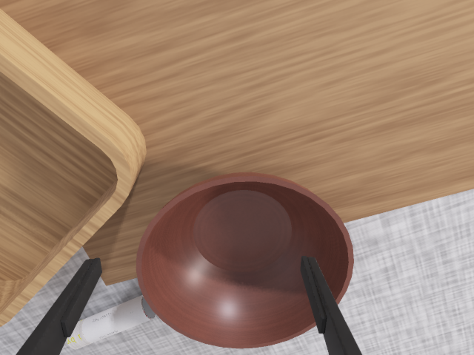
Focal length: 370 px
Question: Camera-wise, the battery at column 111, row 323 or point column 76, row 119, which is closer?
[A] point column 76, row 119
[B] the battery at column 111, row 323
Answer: A

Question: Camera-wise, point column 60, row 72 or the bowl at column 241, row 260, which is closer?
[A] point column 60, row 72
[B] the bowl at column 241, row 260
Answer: A

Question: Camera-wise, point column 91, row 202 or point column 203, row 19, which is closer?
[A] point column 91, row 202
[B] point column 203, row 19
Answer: B

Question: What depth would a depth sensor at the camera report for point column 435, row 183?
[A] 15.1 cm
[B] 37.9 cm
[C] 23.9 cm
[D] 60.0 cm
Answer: C

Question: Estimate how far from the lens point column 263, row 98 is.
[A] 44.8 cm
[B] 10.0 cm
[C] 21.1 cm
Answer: C

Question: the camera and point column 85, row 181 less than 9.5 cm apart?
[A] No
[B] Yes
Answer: A

